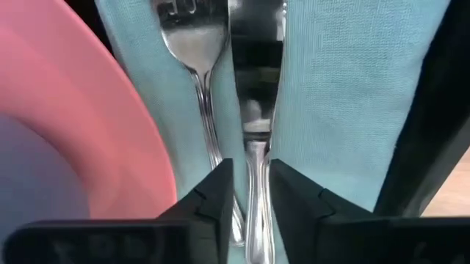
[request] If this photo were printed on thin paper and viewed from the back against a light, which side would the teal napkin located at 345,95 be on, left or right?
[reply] left
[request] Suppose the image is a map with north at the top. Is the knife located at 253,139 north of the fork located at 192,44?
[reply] no
